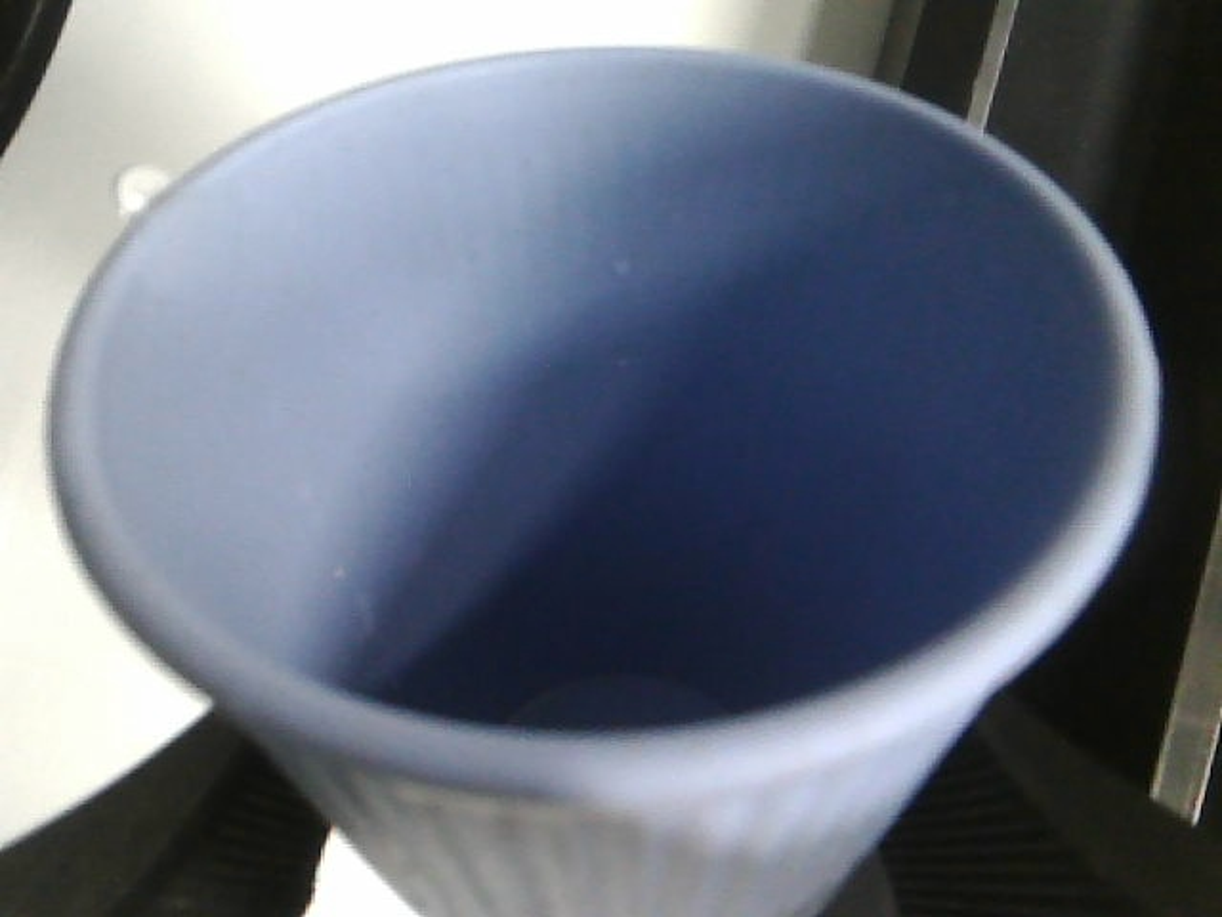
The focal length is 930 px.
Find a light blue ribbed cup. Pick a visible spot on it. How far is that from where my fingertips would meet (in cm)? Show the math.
Where the fingertips would meet: at (623, 692), depth ≈ 11.7 cm
Light blue ribbed cup: at (575, 383), depth ≈ 12.3 cm
Forward = object depth - fingertip depth = 12.3 - 11.7 = 0.6 cm
Right of the fingertips ≈ -0.6 cm
Down from the fingertips ≈ -3.9 cm
Straight-line distance = sqrt(forward^2 + right^2 + down^2) = sqrt(0.6^2 + (-0.6)^2 + (-3.9)^2) = 4.0 cm
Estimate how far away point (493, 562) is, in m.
0.133
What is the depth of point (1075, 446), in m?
0.071
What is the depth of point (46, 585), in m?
0.345
